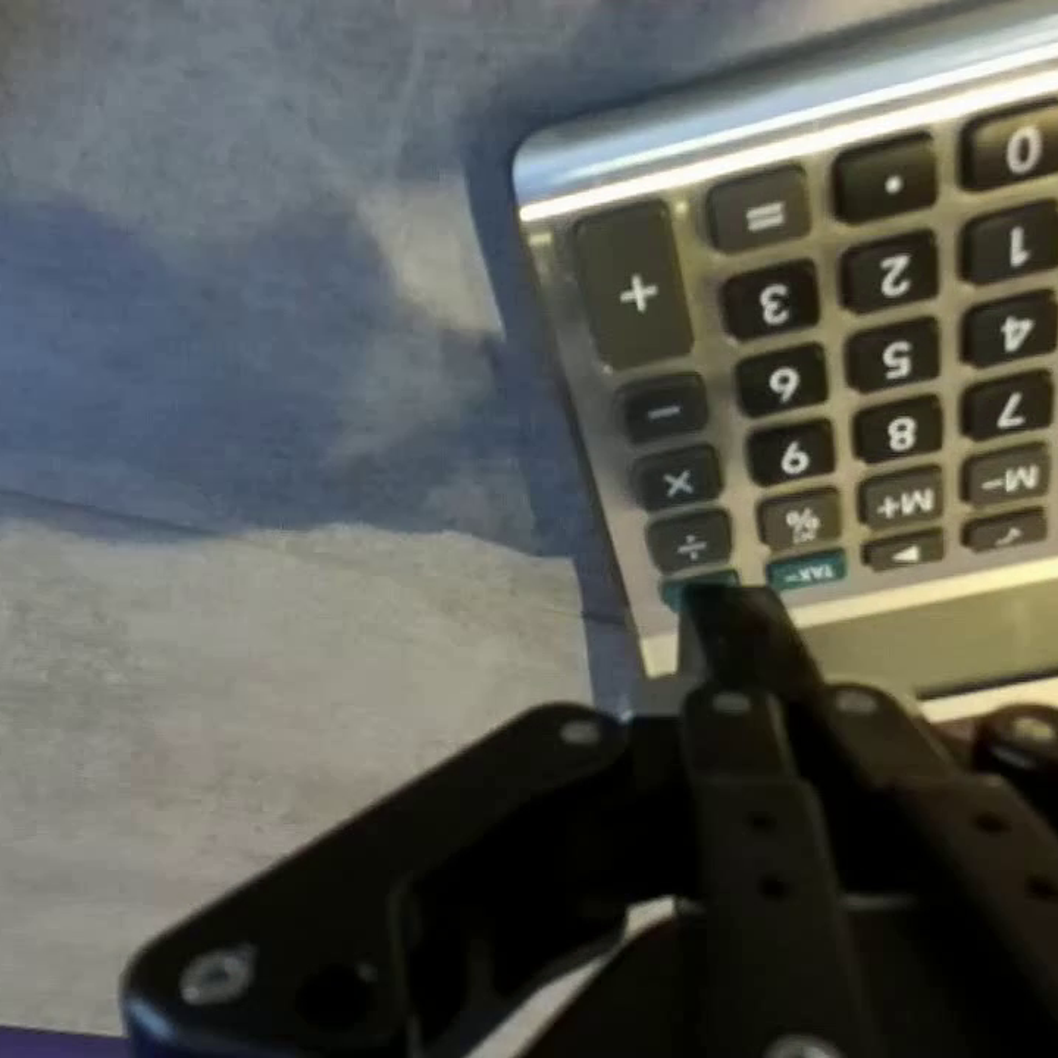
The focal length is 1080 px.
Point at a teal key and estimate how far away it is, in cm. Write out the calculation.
Position in the image: (807, 570)
Edge pixels: (767, 578), (844, 564)
Size in the image = √((844 - 767)² + (578 - 564)²) = 78 px
Physical size ≈ 1.3 cm
Depth = focal length × physical size / size in the image = 1080 × 1.3 / 78 = 18.0 cm
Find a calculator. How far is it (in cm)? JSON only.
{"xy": [886, 247], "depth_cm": 15.1}
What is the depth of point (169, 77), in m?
0.145
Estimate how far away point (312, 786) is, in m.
0.252
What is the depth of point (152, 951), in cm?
8.8
